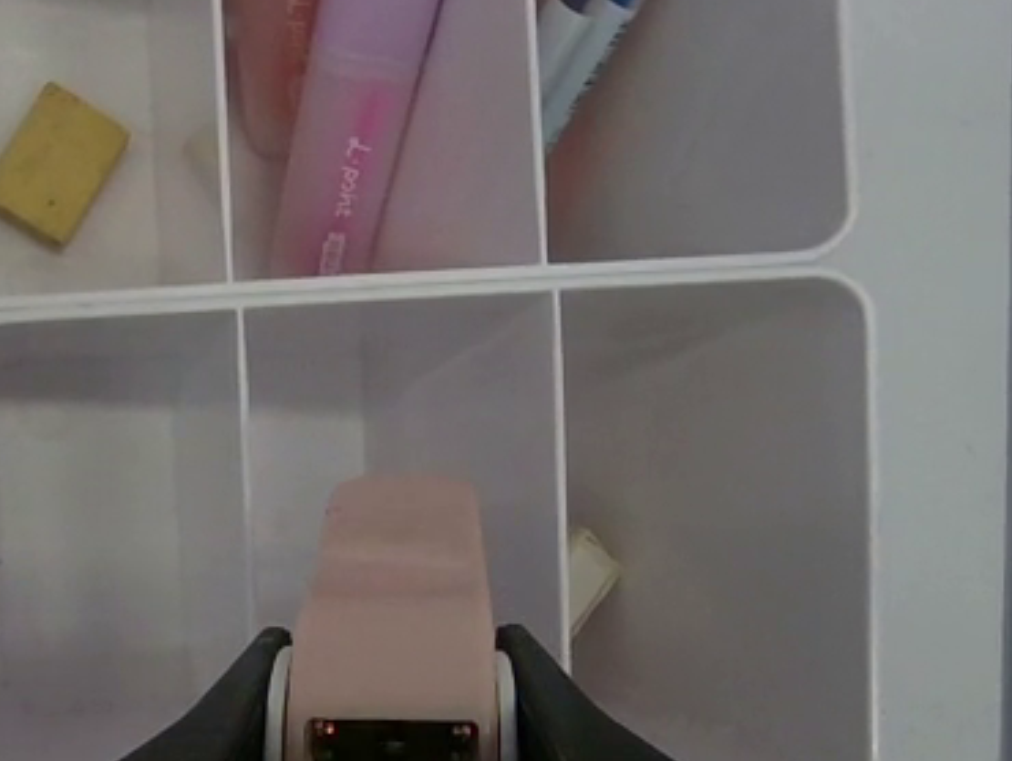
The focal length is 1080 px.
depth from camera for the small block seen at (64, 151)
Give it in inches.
9.9 inches
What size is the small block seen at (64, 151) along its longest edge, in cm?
3.3 centimetres
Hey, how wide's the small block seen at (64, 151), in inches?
0.9 inches
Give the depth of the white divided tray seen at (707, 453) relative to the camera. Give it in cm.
22.0 centimetres
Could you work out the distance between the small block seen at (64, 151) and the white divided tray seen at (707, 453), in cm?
16.2 centimetres
